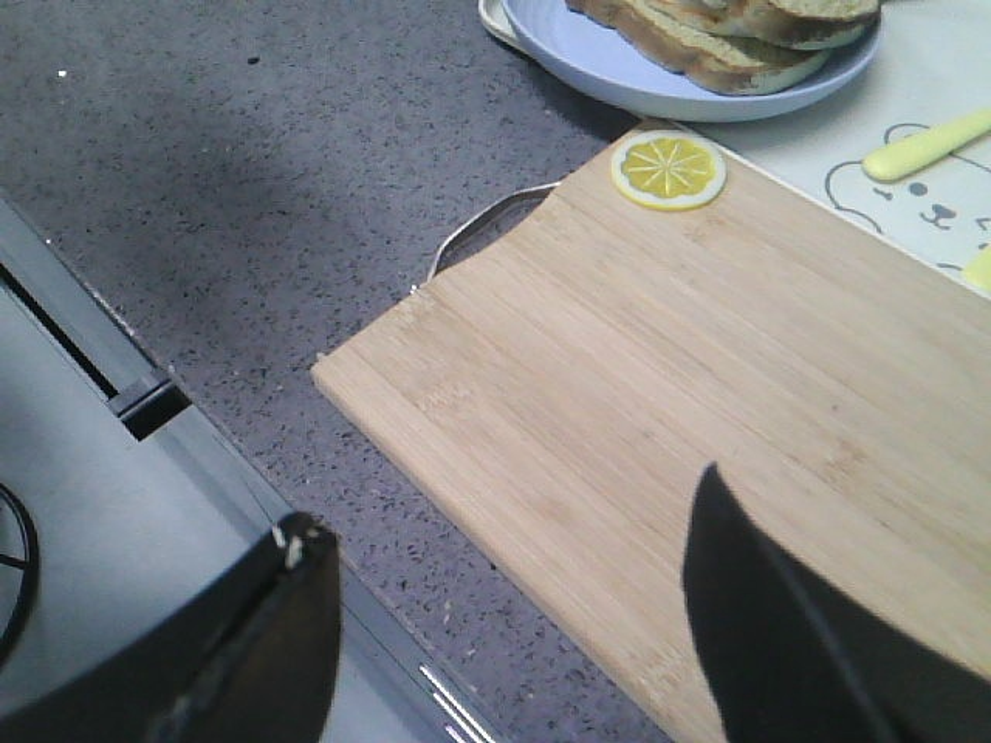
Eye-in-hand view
**How much space is there between your fingertips and the cutting board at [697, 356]? No need to be exact. Tell me briefly.**
Distance from the fingertips to the cutting board: 23 centimeters.

